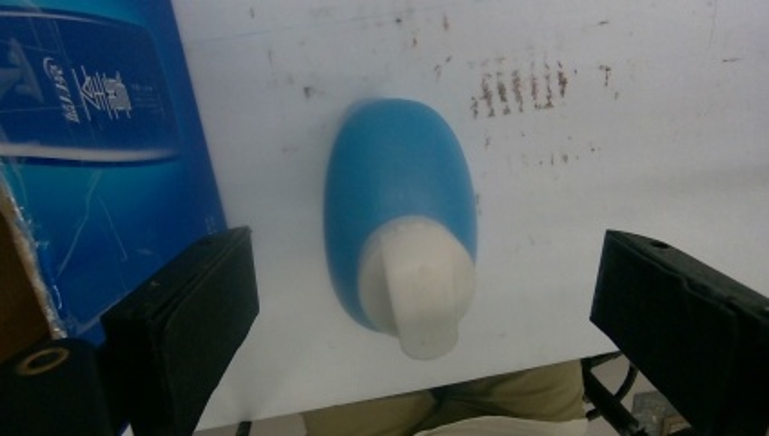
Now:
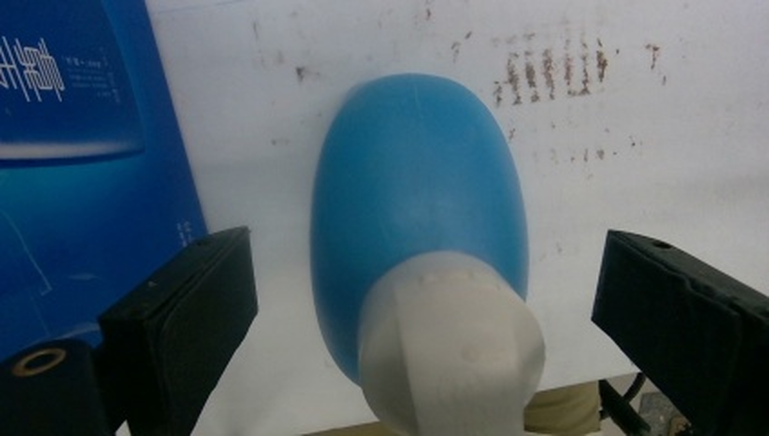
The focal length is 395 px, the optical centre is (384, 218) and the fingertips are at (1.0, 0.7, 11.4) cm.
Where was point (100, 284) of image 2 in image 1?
[156, 259]
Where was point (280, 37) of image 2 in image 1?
[290, 62]
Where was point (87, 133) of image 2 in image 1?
[146, 142]
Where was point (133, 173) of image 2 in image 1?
[174, 174]
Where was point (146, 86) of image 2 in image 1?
[181, 104]
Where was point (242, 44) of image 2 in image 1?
[258, 68]
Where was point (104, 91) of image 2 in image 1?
[155, 109]
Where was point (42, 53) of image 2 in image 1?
[118, 82]
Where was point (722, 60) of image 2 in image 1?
[664, 79]
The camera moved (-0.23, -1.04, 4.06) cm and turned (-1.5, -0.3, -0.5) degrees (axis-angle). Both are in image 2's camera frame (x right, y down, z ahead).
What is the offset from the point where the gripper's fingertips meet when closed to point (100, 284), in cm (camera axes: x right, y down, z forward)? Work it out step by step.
In image 1: (156, 259)
Lens distortion: small
With the camera's turn undone = (156, 259) rotated by (1.5, 0.3, 0.5) degrees = (159, 246)
Shift in x = 159 - 100 = 59 px
Pixels from centre = 159 - 384 = -225 px
Depth = (focal length × move right - pixels from centre × move ahead) / shift = (395 × (-0.23) - (-225) × 4.06) / 59 = (-90.85 - (-913.5)) / 59 = 822.65 / 59 = 13.9 cm
Right of the camera = (x - centre x) × depth / focal length = (100 - 384) × 13.9 / 395 = -10.0 cm
Down from the camera = (y - centre y) × depth / focal length = (284 - 218) × 13.9 / 395 = 2.3 cm
Offset = (right, down, depth) - fingertips = (-10.0, 2.3, 13.9) - (1.0, 0.7, 11.4) = (-11.0, 1.6, 2.5) cm
Is that point where the fingertips would close? no
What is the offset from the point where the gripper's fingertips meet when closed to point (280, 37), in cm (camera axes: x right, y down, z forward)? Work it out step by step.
In image 1: (290, 62)
Lens distortion: small
With the camera's turn undone = (290, 62) rotated by (1.5, 0.3, 0.5) degrees = (293, 49)
Shift in x = 293 - 280 = 13 px
Pixels from centre = 293 - 384 = -91 px
Depth = (focal length × move right - pixels from centre × move ahead) / shift = (395 × (-0.23) - (-91) × 4.06) / 13 = (-90.85 - (-369.46)) / 13 = 278.61 / 13 = 21.4 cm
Right of the camera = (x - centre x) × depth / focal length = (280 - 384) × 21.4 / 395 = -5.6 cm
Down from the camera = (y - centre y) × depth / focal length = (37 - 218) × 21.4 / 395 = -9.8 cm
Offset = (right, down, depth) - fingertips = (-5.6, -9.8, 21.4) - (1.0, 0.7, 11.4) = (-6.6, -10.5, 10.0) cm
Is that point where the fingertips would close? no
